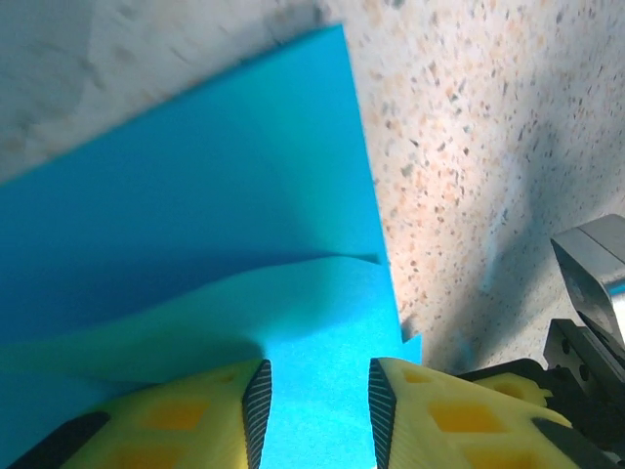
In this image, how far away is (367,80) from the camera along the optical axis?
8.0cm

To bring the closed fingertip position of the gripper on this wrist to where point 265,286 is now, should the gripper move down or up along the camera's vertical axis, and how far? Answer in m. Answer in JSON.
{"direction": "up", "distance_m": 0.023}

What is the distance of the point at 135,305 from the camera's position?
6.5cm

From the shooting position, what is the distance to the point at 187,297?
0.232 ft

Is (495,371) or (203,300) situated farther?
(495,371)

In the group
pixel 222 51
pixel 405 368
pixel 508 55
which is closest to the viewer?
pixel 222 51

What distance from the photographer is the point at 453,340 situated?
166 mm

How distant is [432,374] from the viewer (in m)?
0.077

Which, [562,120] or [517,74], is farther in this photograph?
[562,120]

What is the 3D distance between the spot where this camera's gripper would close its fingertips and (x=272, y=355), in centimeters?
1.2

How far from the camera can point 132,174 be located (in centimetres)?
5.7

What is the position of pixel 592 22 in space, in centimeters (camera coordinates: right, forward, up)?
(10.1, 13.6, 7.6)

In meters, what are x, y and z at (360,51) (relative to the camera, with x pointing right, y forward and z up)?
(0.010, 0.076, 0.037)

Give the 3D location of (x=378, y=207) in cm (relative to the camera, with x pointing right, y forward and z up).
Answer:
(1.7, 9.8, 0.7)

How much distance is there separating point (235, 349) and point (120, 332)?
0.084 feet

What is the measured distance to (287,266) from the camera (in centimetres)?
8.3

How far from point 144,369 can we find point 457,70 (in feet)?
0.330

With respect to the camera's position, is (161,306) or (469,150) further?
(469,150)

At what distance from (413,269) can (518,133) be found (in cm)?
6.2

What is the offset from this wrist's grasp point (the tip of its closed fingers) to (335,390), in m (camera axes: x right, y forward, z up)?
(0.006, 0.021, -0.013)

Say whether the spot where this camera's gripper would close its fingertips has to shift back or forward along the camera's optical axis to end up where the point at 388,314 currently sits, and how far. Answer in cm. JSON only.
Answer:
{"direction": "forward", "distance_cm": 2.3}

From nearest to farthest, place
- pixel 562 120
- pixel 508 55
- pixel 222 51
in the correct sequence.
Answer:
1. pixel 222 51
2. pixel 508 55
3. pixel 562 120

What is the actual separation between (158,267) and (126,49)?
0.110ft

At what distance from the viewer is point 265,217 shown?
7.5cm

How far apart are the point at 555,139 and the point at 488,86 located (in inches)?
2.61

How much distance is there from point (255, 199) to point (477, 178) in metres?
0.086

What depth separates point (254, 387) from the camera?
0.078 m
